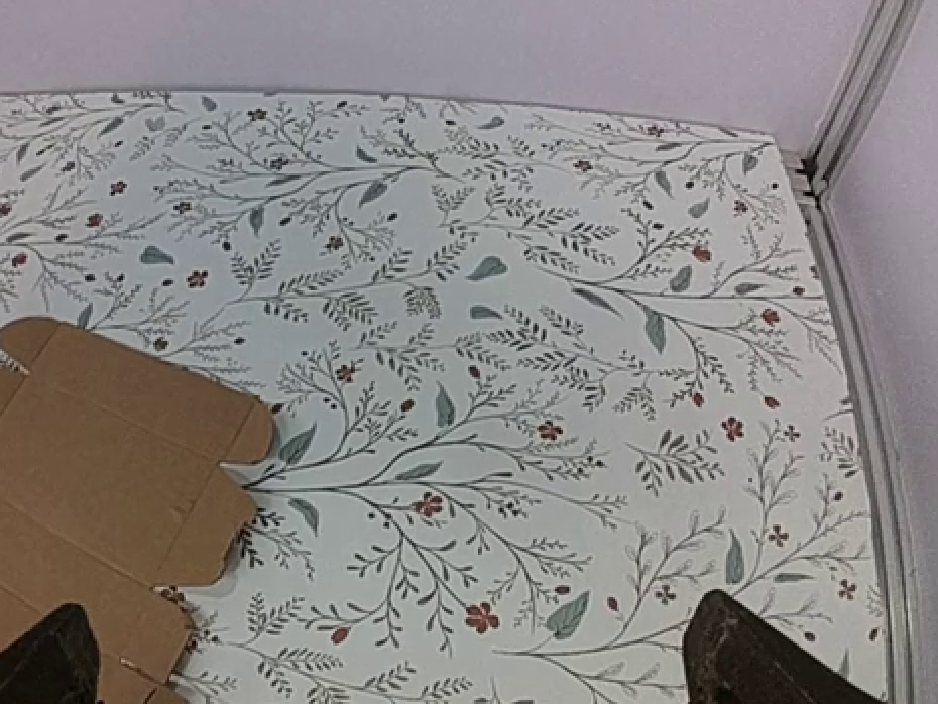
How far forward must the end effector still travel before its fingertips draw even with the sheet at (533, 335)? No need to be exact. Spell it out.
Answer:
three hundred forty-six millimetres
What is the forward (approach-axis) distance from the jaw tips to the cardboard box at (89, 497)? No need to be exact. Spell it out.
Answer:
two hundred fifty millimetres
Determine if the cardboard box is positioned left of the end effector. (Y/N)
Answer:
Y
